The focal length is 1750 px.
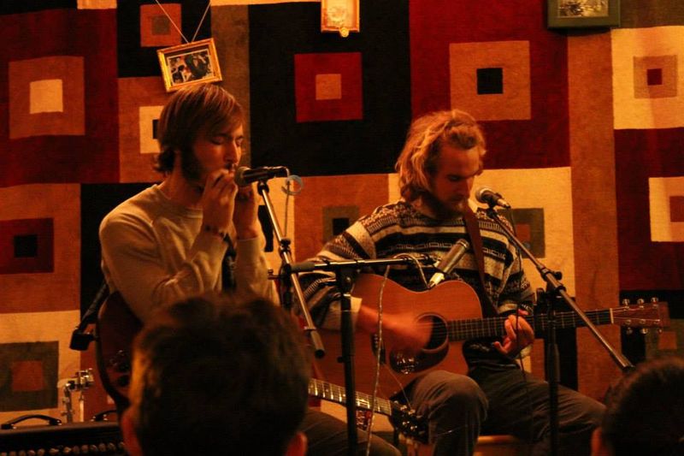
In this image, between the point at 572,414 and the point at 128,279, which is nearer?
the point at 128,279

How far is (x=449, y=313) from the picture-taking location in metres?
6.59

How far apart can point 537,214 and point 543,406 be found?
1.47 metres

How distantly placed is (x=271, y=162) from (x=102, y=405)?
1273 millimetres

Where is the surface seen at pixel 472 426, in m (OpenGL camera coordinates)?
(0.43, -0.66, -5.81)

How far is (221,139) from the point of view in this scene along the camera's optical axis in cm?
547

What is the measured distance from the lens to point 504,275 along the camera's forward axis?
272 inches

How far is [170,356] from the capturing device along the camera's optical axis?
2.02 m

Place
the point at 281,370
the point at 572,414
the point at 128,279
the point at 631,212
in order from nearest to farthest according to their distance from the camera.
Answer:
1. the point at 281,370
2. the point at 128,279
3. the point at 572,414
4. the point at 631,212

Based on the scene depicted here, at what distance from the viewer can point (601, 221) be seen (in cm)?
749

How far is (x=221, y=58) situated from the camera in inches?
299

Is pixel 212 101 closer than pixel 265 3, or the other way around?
pixel 212 101

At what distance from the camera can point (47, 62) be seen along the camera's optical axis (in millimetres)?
7664

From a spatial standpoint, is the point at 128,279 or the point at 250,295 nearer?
the point at 250,295

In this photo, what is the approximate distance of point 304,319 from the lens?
454cm

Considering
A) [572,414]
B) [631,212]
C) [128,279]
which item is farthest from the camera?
[631,212]

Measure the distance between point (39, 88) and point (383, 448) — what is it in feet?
9.94

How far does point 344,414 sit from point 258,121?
1.32 m

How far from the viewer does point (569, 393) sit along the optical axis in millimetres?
6348

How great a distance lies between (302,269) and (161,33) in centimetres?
320

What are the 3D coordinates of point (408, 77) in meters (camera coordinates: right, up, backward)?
(0.29, 0.65, -7.58)

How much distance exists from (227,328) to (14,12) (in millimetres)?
5931

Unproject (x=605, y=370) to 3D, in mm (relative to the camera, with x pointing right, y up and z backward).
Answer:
(1127, -610, -7484)
